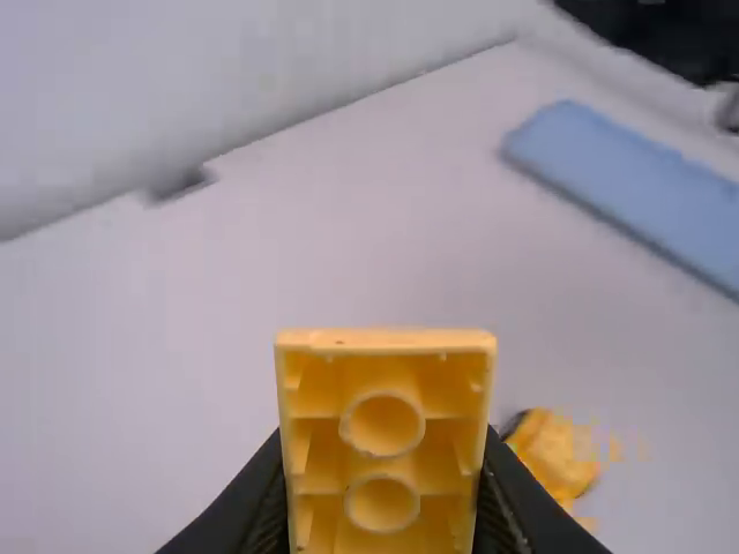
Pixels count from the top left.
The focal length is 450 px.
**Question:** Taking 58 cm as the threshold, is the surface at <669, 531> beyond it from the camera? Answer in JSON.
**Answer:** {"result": false}

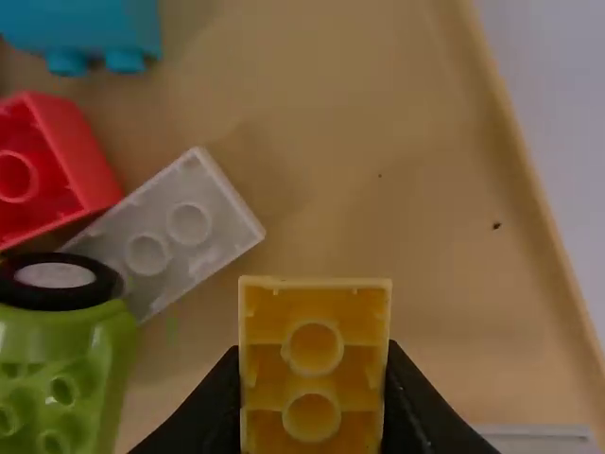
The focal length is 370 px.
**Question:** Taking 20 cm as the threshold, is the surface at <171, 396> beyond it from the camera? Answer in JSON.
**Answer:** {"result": false}

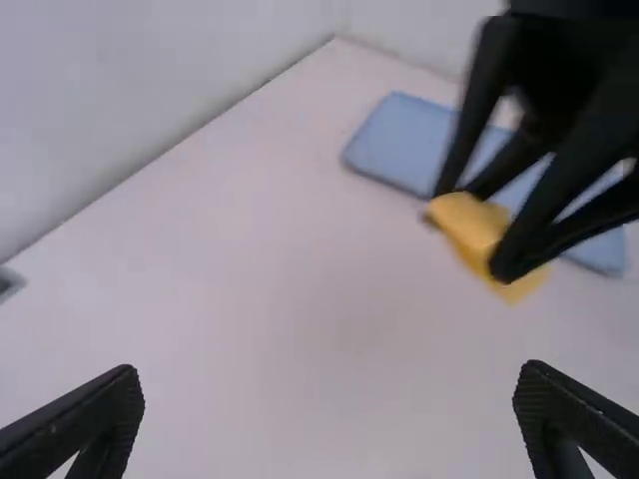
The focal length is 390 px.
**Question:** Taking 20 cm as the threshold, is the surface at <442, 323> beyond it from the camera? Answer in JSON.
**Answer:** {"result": true}

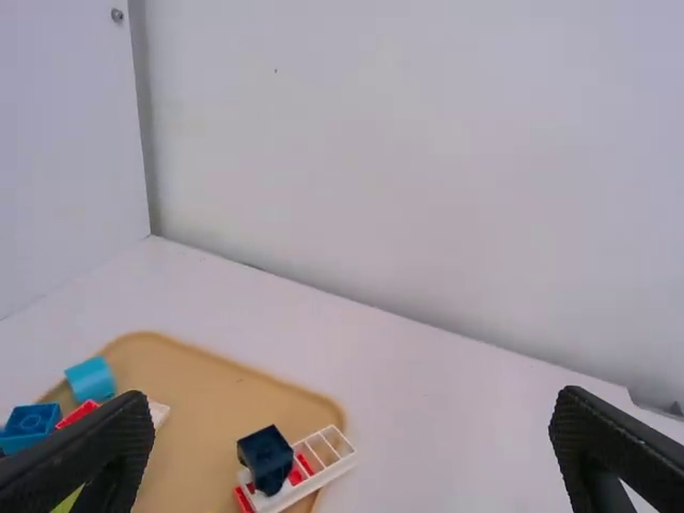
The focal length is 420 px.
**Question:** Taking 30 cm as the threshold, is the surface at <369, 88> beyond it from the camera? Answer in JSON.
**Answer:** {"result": true}

